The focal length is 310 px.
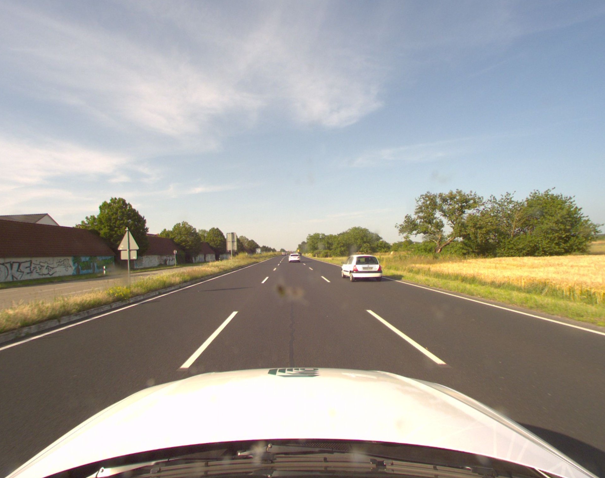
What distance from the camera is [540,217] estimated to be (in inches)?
1376

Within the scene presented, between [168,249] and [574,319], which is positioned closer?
[574,319]

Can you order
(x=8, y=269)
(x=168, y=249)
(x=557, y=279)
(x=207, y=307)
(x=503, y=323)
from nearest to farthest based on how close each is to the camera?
(x=503, y=323) → (x=207, y=307) → (x=557, y=279) → (x=8, y=269) → (x=168, y=249)

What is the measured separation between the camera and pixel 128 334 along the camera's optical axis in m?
5.88

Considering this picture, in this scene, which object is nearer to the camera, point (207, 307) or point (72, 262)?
point (207, 307)

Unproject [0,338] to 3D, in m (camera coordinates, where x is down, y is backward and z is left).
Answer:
(1.79, -5.25, 5.48)

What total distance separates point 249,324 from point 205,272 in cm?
1441

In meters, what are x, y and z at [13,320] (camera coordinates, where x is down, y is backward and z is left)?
(1.63, -5.89, 5.86)

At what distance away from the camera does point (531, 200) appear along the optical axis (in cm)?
3469

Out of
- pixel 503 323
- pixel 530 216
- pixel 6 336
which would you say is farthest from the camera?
pixel 530 216

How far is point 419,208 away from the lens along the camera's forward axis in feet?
135

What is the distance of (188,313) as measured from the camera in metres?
7.97

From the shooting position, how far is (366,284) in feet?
48.2

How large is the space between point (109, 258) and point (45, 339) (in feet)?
156

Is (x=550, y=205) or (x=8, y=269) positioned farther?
(x=550, y=205)

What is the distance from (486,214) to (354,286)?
26.3 m

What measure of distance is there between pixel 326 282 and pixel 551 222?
97.3ft

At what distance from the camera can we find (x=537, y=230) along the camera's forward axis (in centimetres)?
3517

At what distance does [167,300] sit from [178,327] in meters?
4.42

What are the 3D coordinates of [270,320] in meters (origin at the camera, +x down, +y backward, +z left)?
(1.87, -7.06, 0.76)

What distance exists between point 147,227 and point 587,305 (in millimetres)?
54040

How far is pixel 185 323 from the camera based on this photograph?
22.1 feet

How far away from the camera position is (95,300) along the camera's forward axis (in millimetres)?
8419
